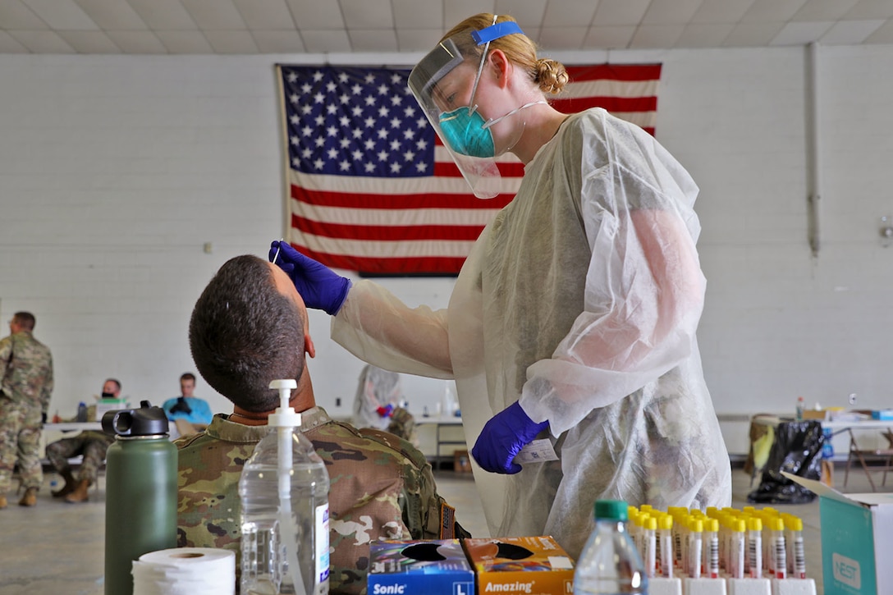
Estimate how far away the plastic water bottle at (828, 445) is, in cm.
693.0
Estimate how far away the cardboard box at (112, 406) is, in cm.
649.6
